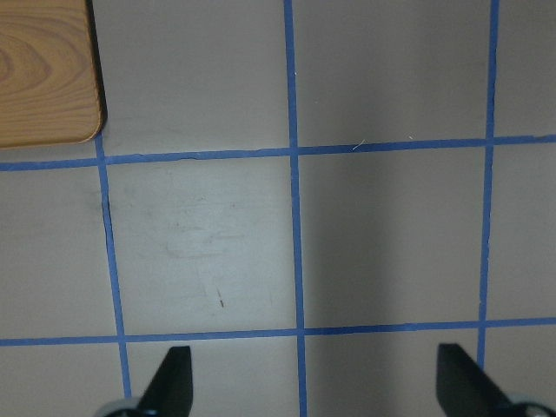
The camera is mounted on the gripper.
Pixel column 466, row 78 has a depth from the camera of 48.1cm.
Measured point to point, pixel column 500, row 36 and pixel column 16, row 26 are 57.5cm apart.
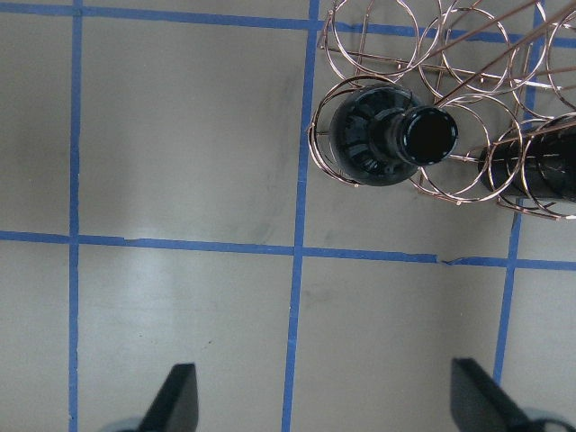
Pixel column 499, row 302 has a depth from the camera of 46.8cm.
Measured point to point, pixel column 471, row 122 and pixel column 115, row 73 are 37.8cm apart.
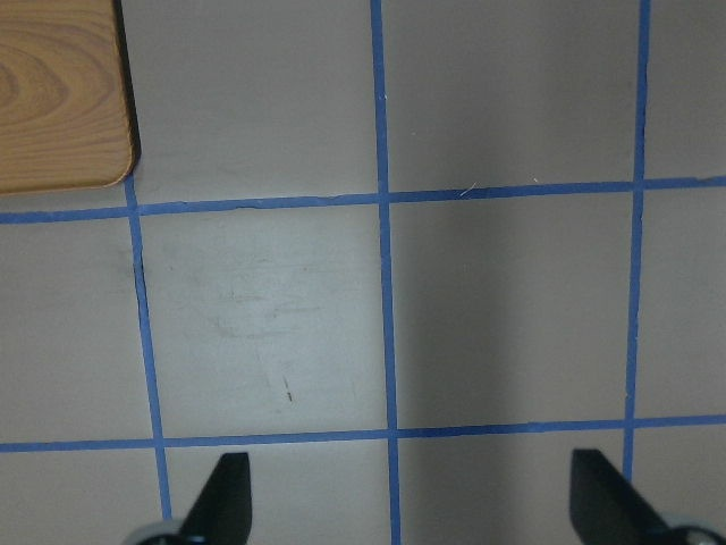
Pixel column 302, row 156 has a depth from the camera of 49.3cm.
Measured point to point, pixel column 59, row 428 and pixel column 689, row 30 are 71.9cm apart.
